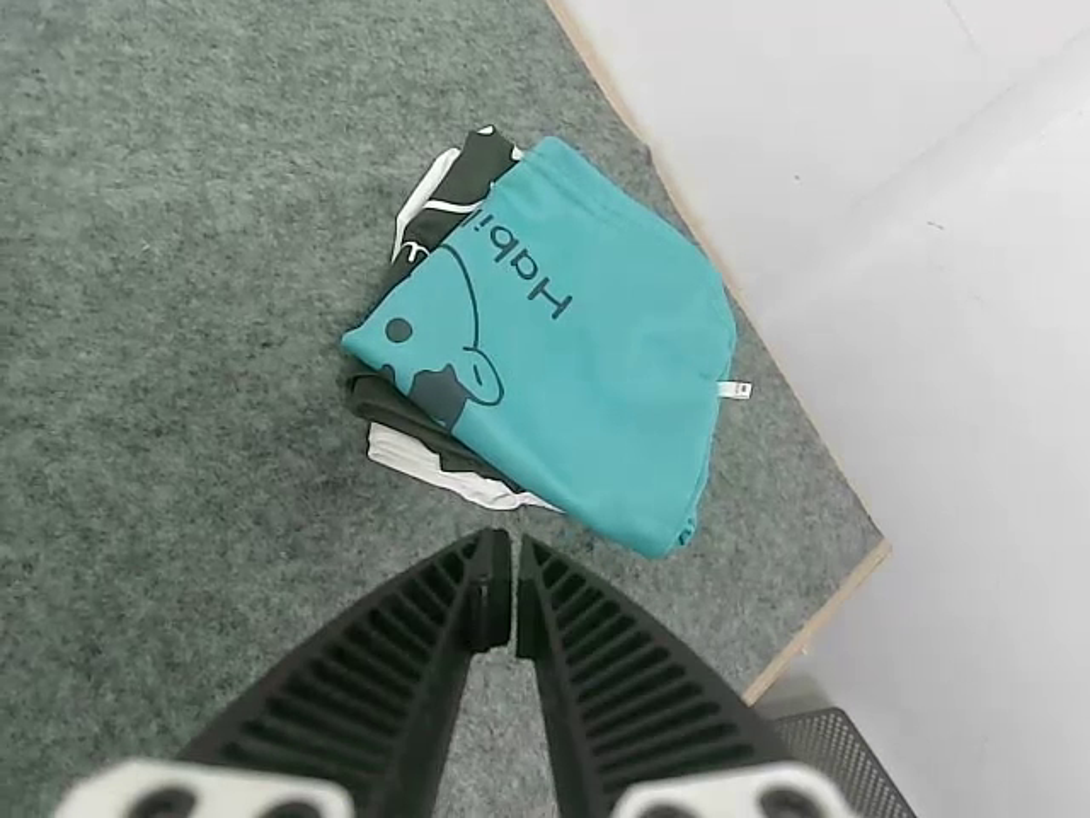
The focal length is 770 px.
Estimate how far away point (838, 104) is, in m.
0.443
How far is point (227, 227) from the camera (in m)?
0.314
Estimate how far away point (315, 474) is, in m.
0.293
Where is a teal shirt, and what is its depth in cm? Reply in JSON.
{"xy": [564, 339], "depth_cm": 31.7}
